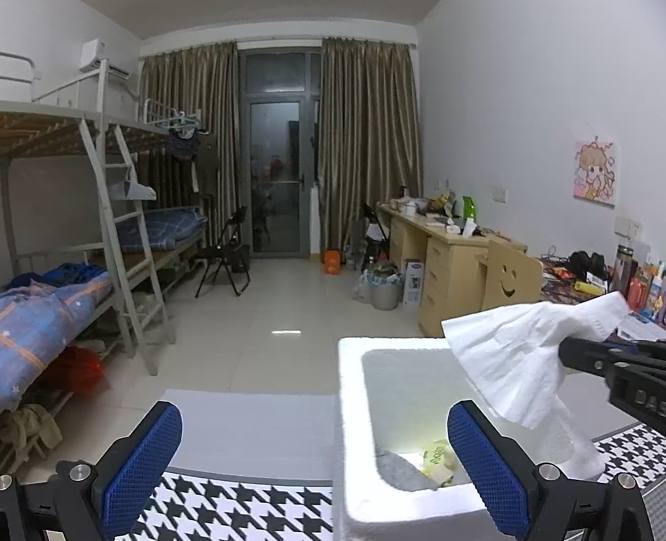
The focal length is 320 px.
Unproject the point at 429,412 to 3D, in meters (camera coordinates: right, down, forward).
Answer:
(0.097, 0.137, 0.284)

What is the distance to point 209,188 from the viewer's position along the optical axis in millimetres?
3242

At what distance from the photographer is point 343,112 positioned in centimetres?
335.2

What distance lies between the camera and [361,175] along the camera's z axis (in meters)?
3.56

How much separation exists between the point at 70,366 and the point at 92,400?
0.23 meters

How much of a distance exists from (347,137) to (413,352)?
11.600ft

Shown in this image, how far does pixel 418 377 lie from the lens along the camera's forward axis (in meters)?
0.27

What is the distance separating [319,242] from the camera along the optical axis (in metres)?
3.81

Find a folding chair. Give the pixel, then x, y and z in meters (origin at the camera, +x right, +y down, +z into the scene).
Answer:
[227, 254], at (-0.975, -0.164, 2.897)

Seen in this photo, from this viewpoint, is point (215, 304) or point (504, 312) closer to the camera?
point (504, 312)

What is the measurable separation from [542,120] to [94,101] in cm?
369.0

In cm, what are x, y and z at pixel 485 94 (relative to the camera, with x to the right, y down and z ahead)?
(119.0, -140.5, 204.4)

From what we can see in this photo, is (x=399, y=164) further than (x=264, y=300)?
Yes

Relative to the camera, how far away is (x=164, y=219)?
301.5 centimetres

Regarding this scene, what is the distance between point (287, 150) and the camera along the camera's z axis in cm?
359.3

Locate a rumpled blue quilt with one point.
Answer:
(29,322)

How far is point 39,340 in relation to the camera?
0.73m

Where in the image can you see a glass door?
(274, 175)

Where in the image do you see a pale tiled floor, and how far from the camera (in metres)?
(270,311), 2.466 metres

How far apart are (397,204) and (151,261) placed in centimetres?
217.4

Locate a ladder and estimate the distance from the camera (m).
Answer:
[128, 237], 2.575 m

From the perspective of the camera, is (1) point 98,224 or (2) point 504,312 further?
(1) point 98,224
